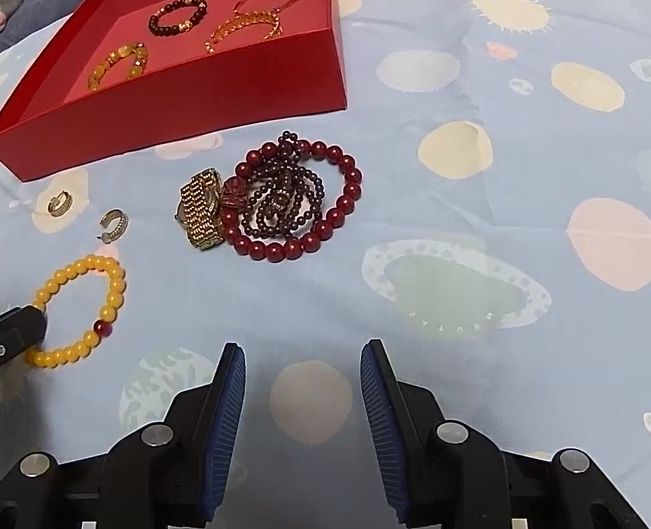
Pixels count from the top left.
Which one is closer to the lens, point (577,383) or point (364,233), in this image?
a. point (364,233)
b. point (577,383)
Answer:
b.
How far does point (247,385) lie from the point of view of this shot?
a. 11.6 inches
b. 22.9 inches
c. 5.8 inches
d. 2.9 inches
Answer:
c.
Which is closer to the camera if you compare point (426,158) and point (372,462)?
a. point (426,158)
b. point (372,462)
Answer:
b.
Give me the range from the camera to point (486,219).
a. 0.6 inches
b. 1.3 inches
c. 2.9 inches
d. 6.4 inches
Answer:
d.
Where along the depth axis is point (541,225), counting from the camera?
a. 6.1 inches
b. 3.1 inches
c. 12.2 inches
Answer:
a.
